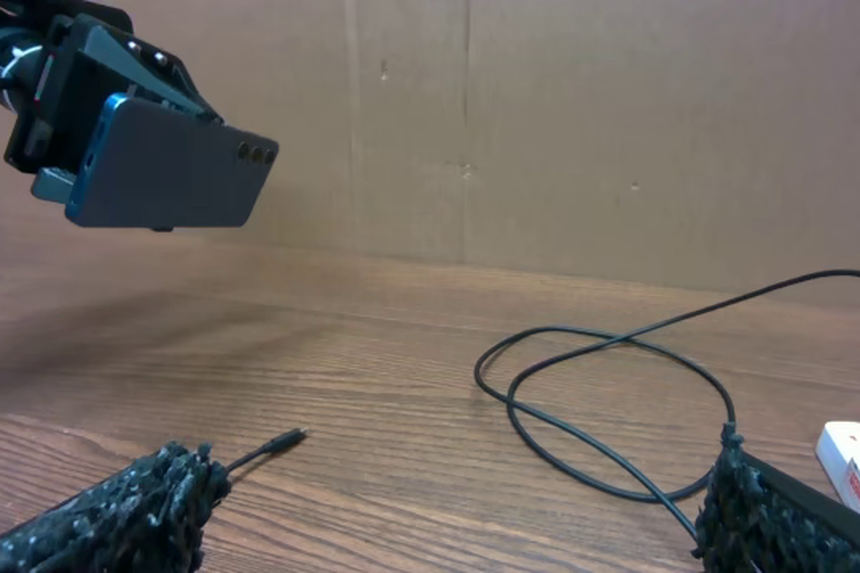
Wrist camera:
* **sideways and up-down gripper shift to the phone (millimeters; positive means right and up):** [-179, +4]
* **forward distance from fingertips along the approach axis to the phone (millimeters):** 244
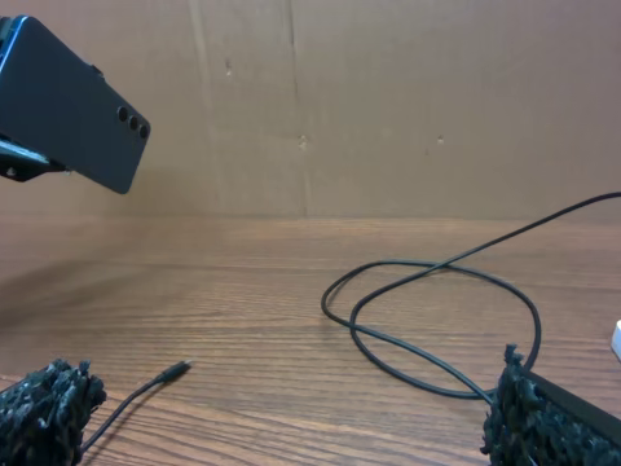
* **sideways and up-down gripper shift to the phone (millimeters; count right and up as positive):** [-175, +31]
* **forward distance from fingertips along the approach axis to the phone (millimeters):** 231
